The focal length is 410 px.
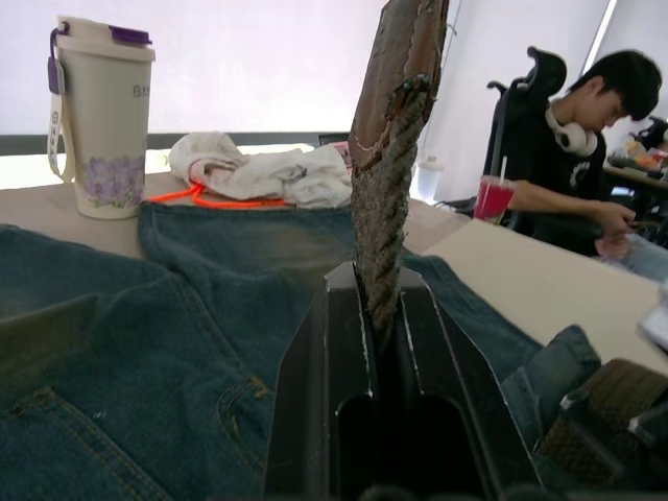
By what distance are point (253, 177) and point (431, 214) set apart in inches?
11.37

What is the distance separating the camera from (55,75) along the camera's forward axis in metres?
0.351

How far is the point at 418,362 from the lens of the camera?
0.199ft

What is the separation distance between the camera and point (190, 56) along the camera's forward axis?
2.452 feet

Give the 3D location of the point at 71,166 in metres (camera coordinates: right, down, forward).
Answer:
(-0.247, -0.078, 0.385)

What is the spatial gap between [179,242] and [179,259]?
0.041m

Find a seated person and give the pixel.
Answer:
(574,137)

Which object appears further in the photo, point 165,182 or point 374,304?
point 165,182

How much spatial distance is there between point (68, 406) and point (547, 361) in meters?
0.294

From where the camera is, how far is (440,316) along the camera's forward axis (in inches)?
2.70

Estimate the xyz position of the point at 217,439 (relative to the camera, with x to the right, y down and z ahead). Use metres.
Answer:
(-0.058, 0.096, 0.206)

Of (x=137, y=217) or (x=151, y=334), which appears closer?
(x=151, y=334)

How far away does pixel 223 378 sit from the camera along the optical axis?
9.57 inches

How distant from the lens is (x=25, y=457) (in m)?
0.185

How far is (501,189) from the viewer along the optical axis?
943 mm

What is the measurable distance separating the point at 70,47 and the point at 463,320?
0.415 metres

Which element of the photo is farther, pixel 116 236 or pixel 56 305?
pixel 116 236

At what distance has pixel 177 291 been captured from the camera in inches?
12.02
